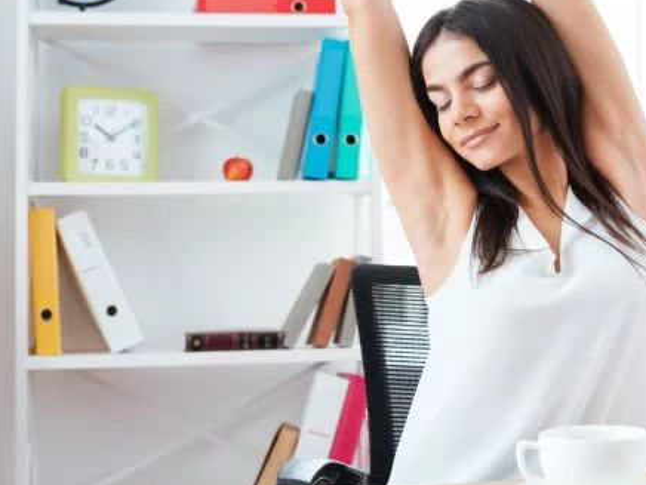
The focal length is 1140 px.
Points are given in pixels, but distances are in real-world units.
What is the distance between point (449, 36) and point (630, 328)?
496 millimetres

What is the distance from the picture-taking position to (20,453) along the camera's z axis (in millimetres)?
2563

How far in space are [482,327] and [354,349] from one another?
1.17 meters

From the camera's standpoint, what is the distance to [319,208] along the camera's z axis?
2.93m

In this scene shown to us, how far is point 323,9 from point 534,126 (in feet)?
3.74

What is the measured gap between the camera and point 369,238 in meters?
2.72

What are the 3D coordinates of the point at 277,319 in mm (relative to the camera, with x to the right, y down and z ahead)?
(-113, 194, 2936)

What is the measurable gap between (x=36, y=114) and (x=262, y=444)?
0.99m

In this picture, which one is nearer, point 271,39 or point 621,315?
point 621,315

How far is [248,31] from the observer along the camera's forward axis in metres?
2.70

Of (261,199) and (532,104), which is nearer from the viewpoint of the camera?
(532,104)

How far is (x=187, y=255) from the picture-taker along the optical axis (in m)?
2.91

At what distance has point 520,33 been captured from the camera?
1.62 meters

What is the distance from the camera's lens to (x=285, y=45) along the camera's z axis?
115 inches

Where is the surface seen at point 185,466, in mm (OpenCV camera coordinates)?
(-337, 552, 2896)

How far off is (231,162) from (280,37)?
1.12ft

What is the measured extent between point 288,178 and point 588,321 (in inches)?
50.9

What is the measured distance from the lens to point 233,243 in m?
2.91

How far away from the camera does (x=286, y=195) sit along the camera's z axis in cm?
285

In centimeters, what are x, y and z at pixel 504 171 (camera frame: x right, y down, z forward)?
(26, -10, 164)

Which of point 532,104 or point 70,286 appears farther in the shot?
point 70,286
